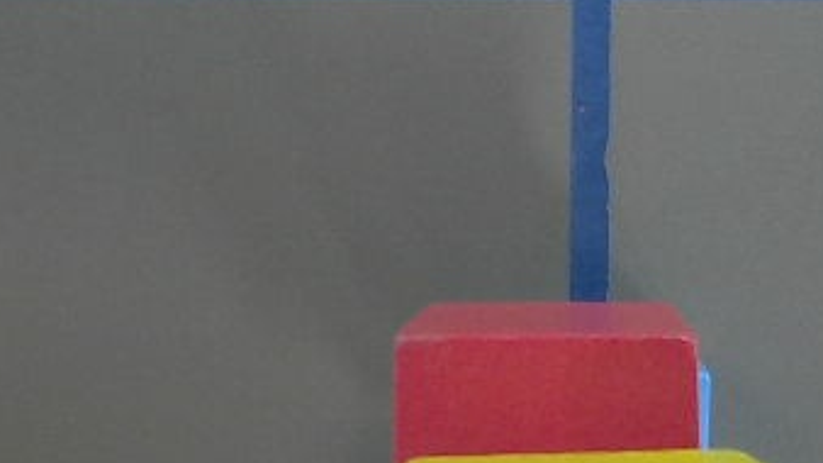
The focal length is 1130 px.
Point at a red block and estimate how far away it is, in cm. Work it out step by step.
Pixel: (497, 378)
Edges: (398, 386), (695, 377)
Size in pixels = sqrt((695 - 398)**2 + (386 - 377)**2) = 297 px
True size ~ 4.9 cm
Depth = focal length * true size / size in pixels = 1130 * 4.9 / 297 = 18.6 cm
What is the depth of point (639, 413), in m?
0.184
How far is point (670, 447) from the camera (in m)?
0.183
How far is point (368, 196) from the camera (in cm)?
28.9
